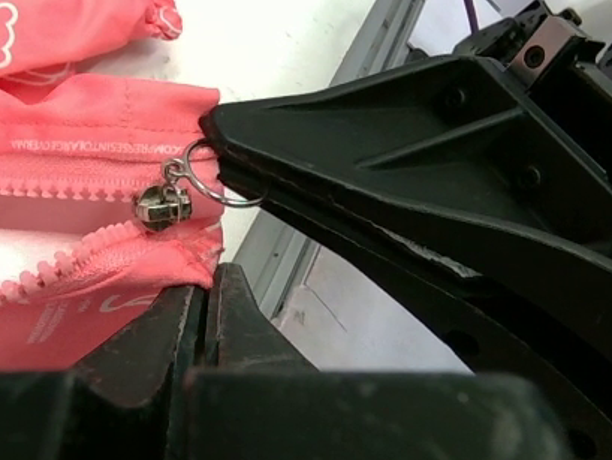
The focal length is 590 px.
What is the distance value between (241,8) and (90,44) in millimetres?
182

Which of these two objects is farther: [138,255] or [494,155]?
[494,155]

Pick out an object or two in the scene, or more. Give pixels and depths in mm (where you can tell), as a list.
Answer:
- thin metal pull ring (201, 177)
- small metal zipper slider (163, 204): 126 mm

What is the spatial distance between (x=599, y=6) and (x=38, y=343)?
359 mm

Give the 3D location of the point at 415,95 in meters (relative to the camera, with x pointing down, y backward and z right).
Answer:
(-0.037, -0.164, 0.029)

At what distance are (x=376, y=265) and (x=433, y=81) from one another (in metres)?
0.06

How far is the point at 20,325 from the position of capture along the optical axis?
0.452ft

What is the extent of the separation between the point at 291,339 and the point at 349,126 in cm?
21.9

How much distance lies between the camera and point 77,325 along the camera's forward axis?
13.9cm

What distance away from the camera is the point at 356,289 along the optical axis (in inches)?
15.79

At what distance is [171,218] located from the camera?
12.8 cm

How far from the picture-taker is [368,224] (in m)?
0.14

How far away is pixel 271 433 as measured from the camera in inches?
1.29

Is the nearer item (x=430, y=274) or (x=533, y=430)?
(x=533, y=430)

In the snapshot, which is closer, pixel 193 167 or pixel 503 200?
pixel 193 167

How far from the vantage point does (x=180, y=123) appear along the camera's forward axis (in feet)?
0.45

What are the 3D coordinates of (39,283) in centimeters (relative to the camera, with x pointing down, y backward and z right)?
(1.2, -12.7, -6.0)

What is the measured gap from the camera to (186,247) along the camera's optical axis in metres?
0.13
